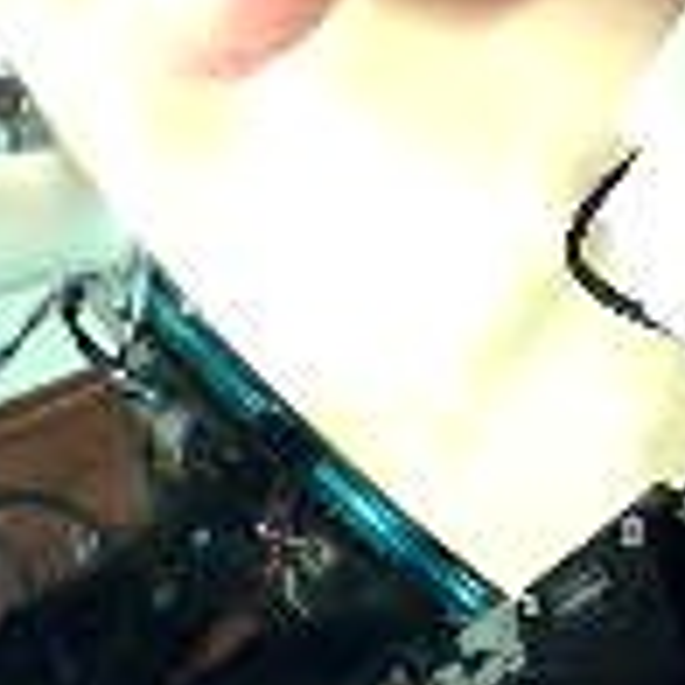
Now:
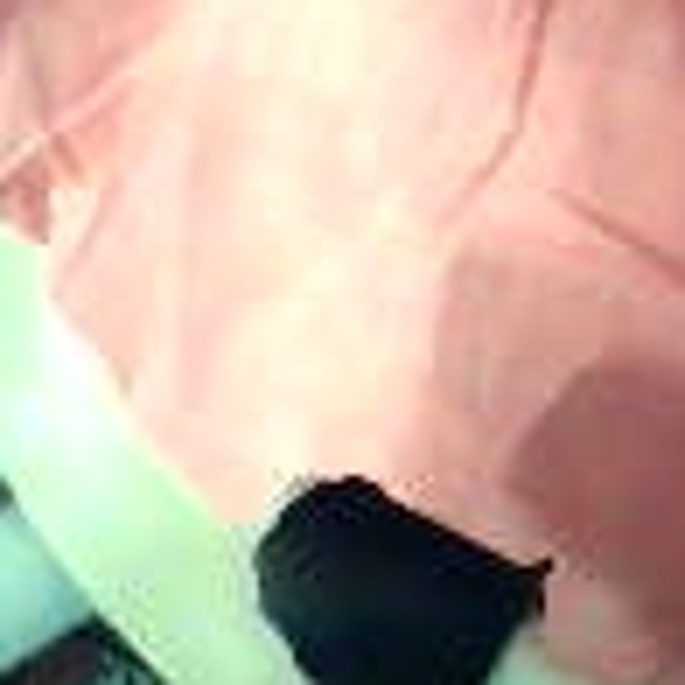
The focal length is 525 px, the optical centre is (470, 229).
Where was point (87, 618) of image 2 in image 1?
[91, 245]
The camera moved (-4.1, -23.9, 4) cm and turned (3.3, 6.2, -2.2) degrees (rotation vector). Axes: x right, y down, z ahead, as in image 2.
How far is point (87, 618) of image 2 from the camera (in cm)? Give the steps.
Match in image 1: (91, 245)
Lens distortion: too large to triangulate
Estimated depth ~ 24.3 cm
